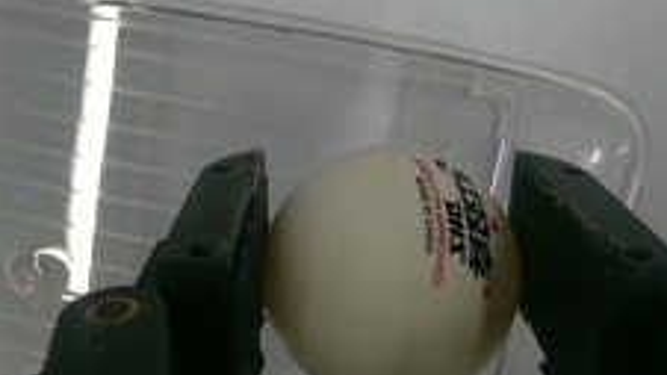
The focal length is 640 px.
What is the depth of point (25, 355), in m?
0.198
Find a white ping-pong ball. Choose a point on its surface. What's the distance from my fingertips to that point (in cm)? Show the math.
Where the fingertips would meet: pixel (387, 204), depth: about 11.4 cm
White ping-pong ball: pixel (388, 276), depth: about 7.5 cm
Ahead = object depth - fingertip depth = 7.5 - 11.4 = -3.9 cm
Right of the fingertips: about -0.3 cm
Down from the fingertips: about 0.6 cm
Straight-line distance = sqrt(ahead^2 + right^2 + down^2) = sqrt((-3.9)^2 + (-0.3)^2 + 0.6^2) = 4.0 cm
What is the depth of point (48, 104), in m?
0.183
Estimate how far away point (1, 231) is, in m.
0.190
